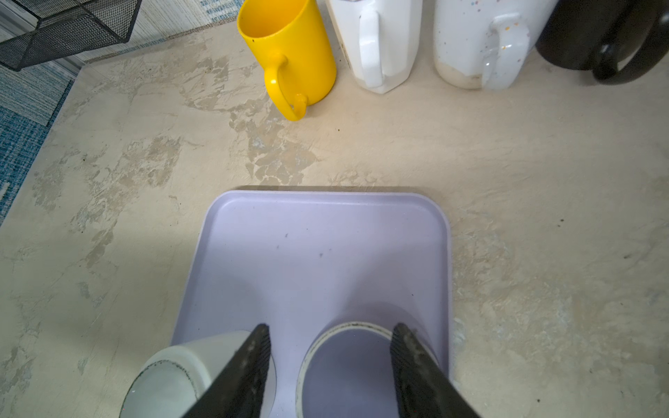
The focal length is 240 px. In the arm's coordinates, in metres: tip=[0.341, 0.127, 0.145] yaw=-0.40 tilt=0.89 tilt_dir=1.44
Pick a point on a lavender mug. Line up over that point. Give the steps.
Lavender mug: pixel (347, 369)
Where the gripper would land: (351, 331)
Gap right in the picture ≈ -0.004 m
Gap up in the picture ≈ -0.018 m
Picture right, in the arm's axes = (cos(yaw), sin(yaw)) = (cos(-0.40), sin(-0.40)) = (0.921, -0.389)
Picture up, in the arm's axes = (-sin(yaw), cos(yaw)) = (0.389, 0.921)
Move = gap right · picture right + gap up · picture up = -0.004 · (0.921, -0.389) + (-0.018) · (0.389, 0.921) = (-0.011, -0.015) m
Goal = tip + move = (0.341, 0.127) + (-0.011, -0.015) = (0.330, 0.112) m
Distance to move = √((-0.011)² + (-0.015)²) = 0.019 m
Lined up to begin with (within 0.02 m)? 0.019 < 0.02, so yes
